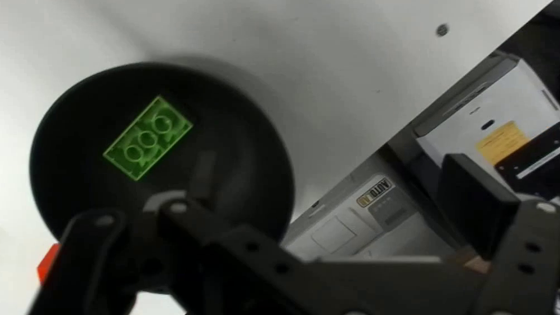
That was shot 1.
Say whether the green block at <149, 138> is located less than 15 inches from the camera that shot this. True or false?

True

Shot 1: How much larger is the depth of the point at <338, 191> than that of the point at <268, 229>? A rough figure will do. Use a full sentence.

Along the optical axis, the point at <338, 191> is offset behind the point at <268, 229> by 32 inches.

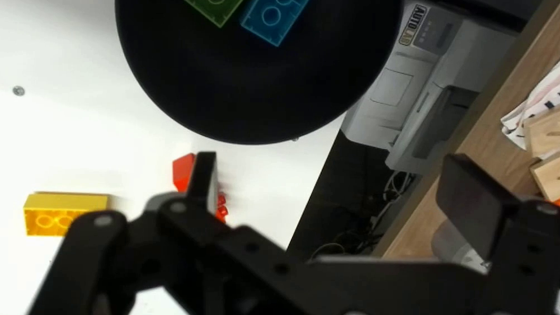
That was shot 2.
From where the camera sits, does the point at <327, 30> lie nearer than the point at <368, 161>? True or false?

True

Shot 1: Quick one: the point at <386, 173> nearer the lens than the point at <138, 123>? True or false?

False

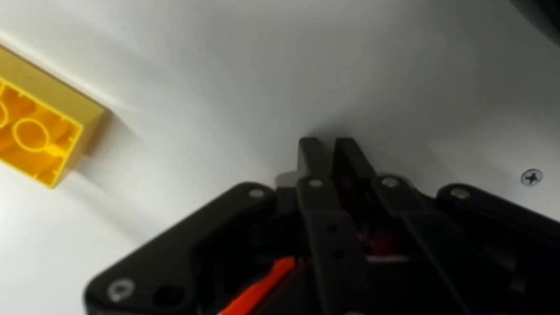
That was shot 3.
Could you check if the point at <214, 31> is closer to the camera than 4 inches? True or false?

False

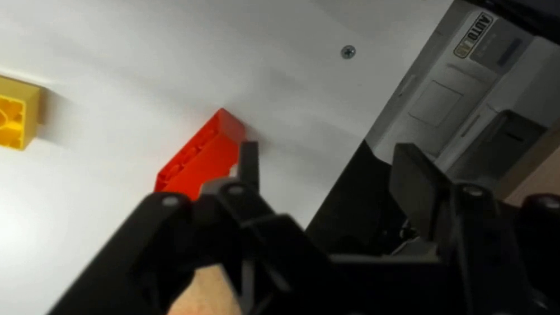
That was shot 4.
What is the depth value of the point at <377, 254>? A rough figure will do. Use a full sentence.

The scene depth at the point at <377, 254> is 60 inches.

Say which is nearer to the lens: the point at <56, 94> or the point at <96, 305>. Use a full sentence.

In this photo, of the point at <56, 94> and the point at <96, 305>, the one closer to the camera is the point at <96, 305>.

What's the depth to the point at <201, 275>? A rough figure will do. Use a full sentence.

The depth of the point at <201, 275> is 9 inches.

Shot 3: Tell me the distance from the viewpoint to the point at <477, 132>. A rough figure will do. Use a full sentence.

Along the camera's viewing axis, the point at <477, 132> is 7 inches out.

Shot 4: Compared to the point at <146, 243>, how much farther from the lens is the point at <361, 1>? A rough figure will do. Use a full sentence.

Along the viewing axis, the point at <361, 1> lies beyond the point at <146, 243> by 5 inches.

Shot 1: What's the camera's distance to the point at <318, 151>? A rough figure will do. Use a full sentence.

The point at <318, 151> sits 13 inches from the camera.

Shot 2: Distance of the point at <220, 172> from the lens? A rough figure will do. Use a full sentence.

From the look of it, the point at <220, 172> is 15 inches from the camera.

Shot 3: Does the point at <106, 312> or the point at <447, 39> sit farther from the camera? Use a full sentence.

Of the point at <106, 312> and the point at <447, 39>, the more remote from the camera is the point at <447, 39>.

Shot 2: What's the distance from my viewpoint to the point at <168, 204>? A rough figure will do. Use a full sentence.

The point at <168, 204> has a depth from the camera of 4 inches.

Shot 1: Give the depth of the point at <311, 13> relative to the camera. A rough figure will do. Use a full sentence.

Relative to the camera, the point at <311, 13> sits at a depth of 11 inches.

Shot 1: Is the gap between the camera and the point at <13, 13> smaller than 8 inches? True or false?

False

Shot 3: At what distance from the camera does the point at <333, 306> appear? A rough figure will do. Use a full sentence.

The distance from the camera to the point at <333, 306> is 3 inches.

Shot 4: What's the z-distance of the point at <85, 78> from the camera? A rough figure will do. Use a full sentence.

The depth of the point at <85, 78> is 9 inches.

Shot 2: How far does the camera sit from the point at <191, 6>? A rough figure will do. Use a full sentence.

The z-distance from the camera to the point at <191, 6> is 11 inches.

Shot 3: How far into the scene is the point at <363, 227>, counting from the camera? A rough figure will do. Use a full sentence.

The range from the camera to the point at <363, 227> is 5 inches.

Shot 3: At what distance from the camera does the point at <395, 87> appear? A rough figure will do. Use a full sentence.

The distance from the camera to the point at <395, 87> is 6 inches.

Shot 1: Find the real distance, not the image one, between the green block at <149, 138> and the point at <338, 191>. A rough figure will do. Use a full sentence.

The Euclidean distance from the green block at <149, 138> to the point at <338, 191> measures 34 inches.

